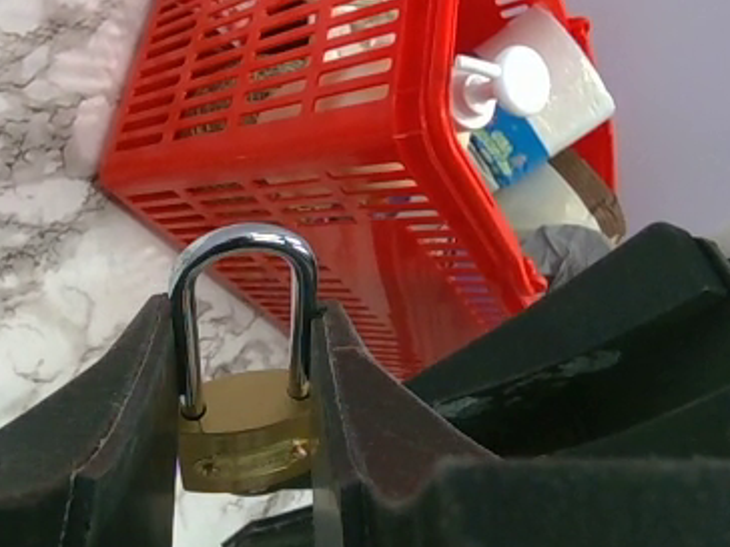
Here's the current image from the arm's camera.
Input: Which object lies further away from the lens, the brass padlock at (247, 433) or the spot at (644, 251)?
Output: spot at (644, 251)
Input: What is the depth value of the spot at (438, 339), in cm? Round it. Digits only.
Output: 58
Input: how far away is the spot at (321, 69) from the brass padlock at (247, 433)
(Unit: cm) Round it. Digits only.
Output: 28
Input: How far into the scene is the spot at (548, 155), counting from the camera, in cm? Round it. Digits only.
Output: 63
